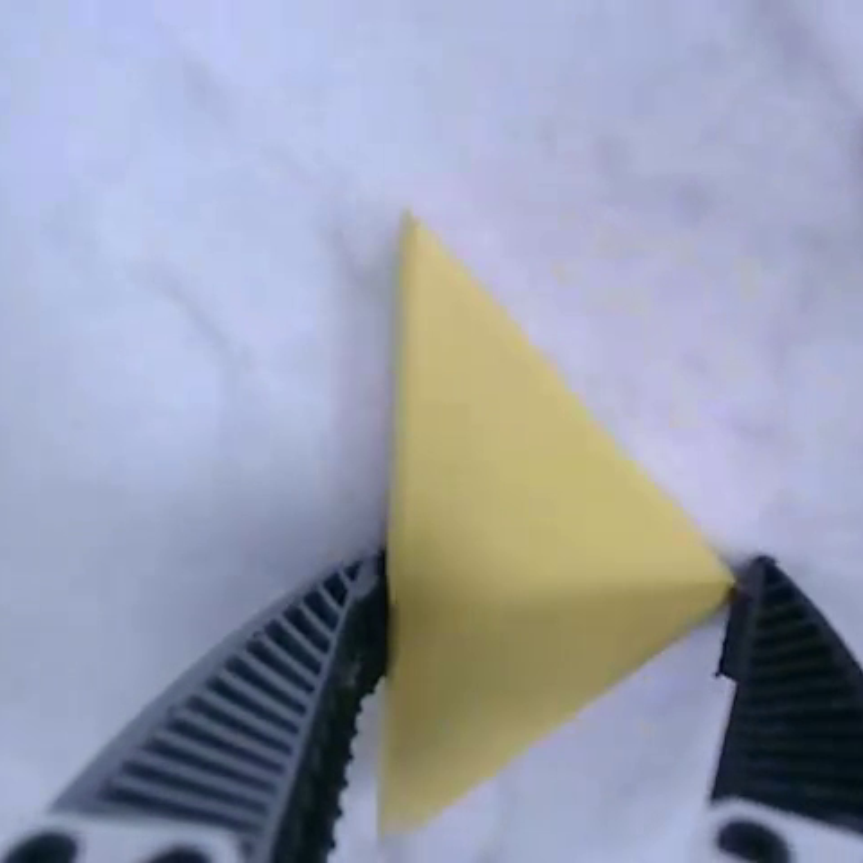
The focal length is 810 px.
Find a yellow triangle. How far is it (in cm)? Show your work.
Pixel: (543, 567)
Opposite edges: (391, 524), (696, 533)
Size in the image = sqrt((696 - 391)^2 + (533 - 524)^2) = 305 px
Physical size ≈ 4.2 cm
Depth = focal length * physical size / size in the image = 810 * 4.2 / 305 = 11.2 cm
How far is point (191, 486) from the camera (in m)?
0.11
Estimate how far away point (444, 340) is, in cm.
10.1
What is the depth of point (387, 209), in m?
0.09
